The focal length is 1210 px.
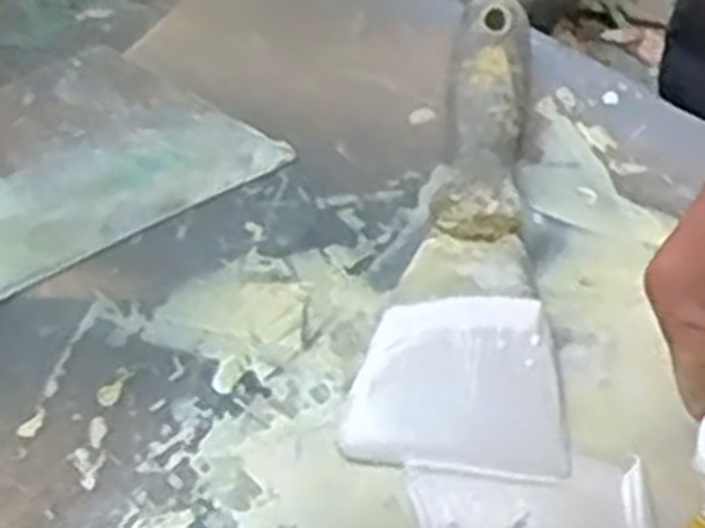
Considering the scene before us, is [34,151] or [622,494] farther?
[34,151]

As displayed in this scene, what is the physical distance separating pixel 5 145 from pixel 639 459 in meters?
0.26

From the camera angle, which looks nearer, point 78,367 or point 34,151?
point 78,367

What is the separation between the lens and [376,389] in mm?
418

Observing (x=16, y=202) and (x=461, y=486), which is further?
(x=16, y=202)

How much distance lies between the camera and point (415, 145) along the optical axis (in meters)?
0.48

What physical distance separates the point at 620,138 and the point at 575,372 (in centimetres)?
11.1

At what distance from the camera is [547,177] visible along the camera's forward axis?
1.549ft

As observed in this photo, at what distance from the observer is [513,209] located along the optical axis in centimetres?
44.5

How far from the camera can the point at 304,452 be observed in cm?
40.9

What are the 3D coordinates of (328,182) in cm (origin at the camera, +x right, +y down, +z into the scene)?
(-0.9, -3.1, 46.8)

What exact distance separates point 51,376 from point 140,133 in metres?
0.10

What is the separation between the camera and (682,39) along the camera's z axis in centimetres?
75.1

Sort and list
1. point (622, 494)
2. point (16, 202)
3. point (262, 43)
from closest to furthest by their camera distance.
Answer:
point (622, 494) < point (16, 202) < point (262, 43)

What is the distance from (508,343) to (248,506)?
0.348ft

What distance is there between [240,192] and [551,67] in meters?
0.14

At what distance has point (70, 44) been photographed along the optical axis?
0.50 m

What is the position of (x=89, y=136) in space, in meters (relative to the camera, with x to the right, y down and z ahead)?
(-0.100, -0.048, 0.469)

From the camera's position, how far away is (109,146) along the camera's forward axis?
0.47m

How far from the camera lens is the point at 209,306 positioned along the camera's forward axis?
43.7 cm

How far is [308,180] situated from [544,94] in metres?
0.10

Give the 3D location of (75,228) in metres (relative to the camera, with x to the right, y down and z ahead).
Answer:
(-0.101, -0.013, 0.450)

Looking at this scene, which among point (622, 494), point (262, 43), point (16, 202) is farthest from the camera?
point (262, 43)
